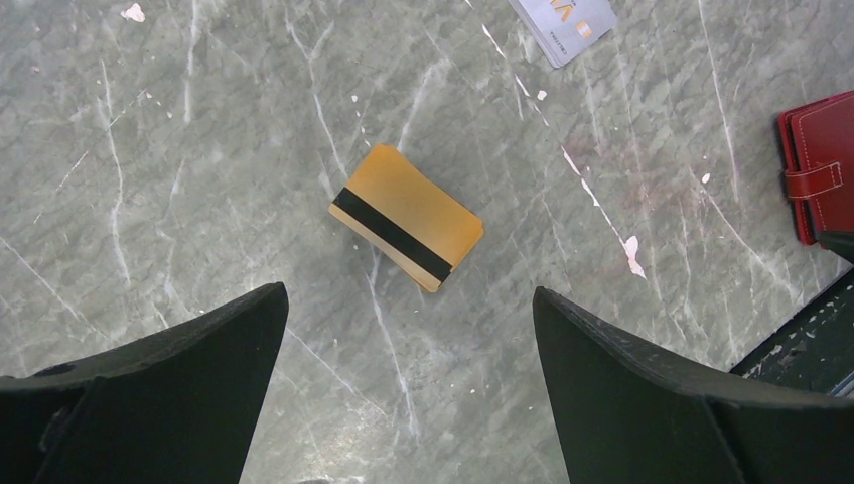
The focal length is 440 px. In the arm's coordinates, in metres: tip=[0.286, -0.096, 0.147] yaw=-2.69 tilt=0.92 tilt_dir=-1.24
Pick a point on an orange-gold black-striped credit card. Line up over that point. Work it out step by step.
Orange-gold black-striped credit card: pixel (399, 211)
Spot straight below the gripper: (383, 276)
Offset right in the picture ≈ 0.009 m
Offset up in the picture ≈ 0.042 m
Picture right, in the arm's axes = (cos(yaw), sin(yaw)) = (cos(-2.69), sin(-2.69)) = (-0.900, -0.436)
Picture up, in the arm's axes = (-sin(yaw), cos(yaw)) = (0.436, -0.900)
Move = offset right × picture right + offset up × picture up = 0.009 × (-0.900, -0.436) + 0.042 × (0.436, -0.900) = (0.010, -0.042) m
Goal = tip + move = (0.286, -0.096) + (0.010, -0.042) = (0.296, -0.138) m
Distance to move = √(0.010² + (-0.042)²) = 0.043 m
Lined up before the move (within 0.02 m)? 0.043 ≥ 0.02, so no
